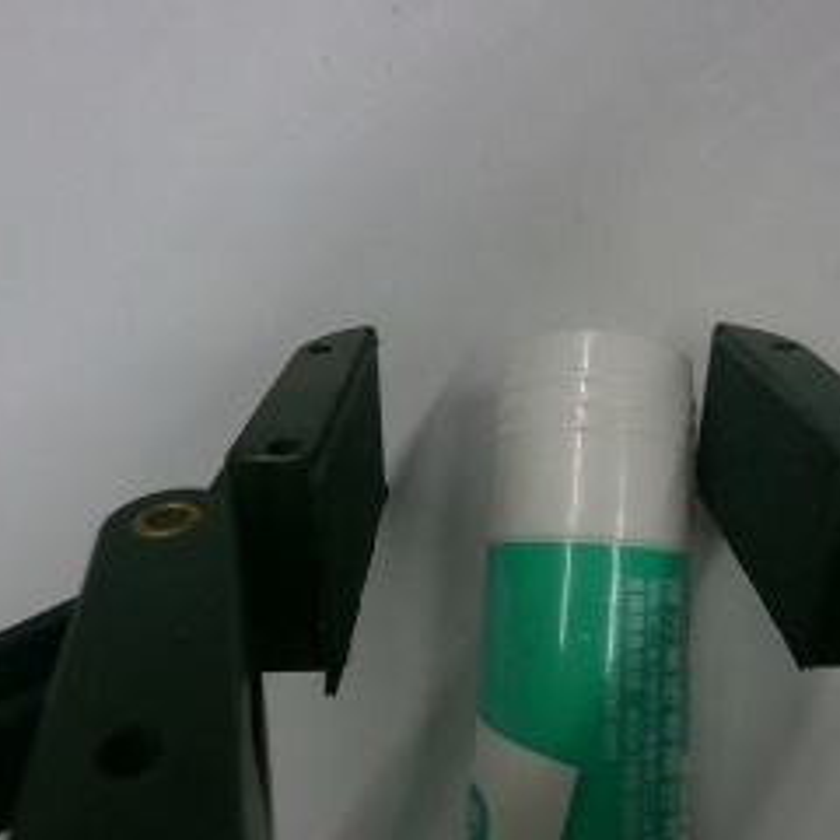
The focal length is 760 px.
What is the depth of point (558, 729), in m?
0.082
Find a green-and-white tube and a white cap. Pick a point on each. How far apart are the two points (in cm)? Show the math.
Green-and-white tube: at (586, 694), depth ≈ 8.3 cm
White cap: at (596, 386), depth ≈ 9.4 cm
Difference in the image plane ≈ 3.4 cm
Depth difference = 9.4 - 8.3 = 1.1 cm
Total distance = √(difference in the image plane² + depth difference²) = √(3.4² + 1.1²) = 3.6 cm
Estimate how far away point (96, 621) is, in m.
0.059
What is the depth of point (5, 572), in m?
0.115
